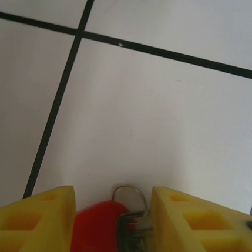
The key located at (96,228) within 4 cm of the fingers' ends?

Yes.

